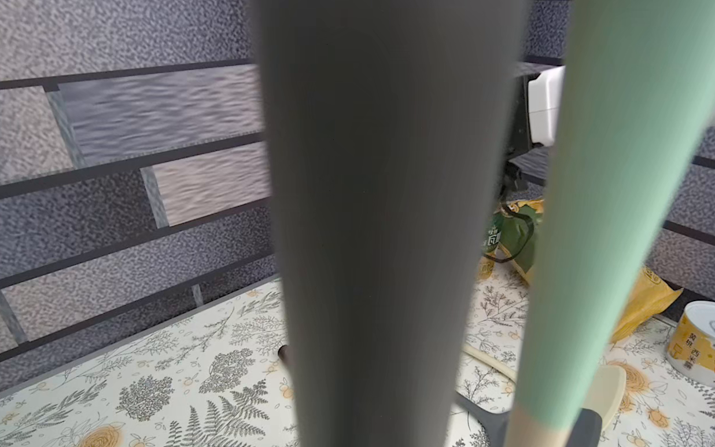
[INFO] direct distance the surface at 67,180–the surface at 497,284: 58.9 cm
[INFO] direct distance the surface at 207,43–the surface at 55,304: 35.6 cm
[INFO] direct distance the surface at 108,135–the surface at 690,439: 70.6 cm
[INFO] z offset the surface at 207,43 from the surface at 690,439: 12.4 cm
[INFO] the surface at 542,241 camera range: 6.1 cm
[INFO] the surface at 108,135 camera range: 46.4 cm
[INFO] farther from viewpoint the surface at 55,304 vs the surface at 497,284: the surface at 497,284
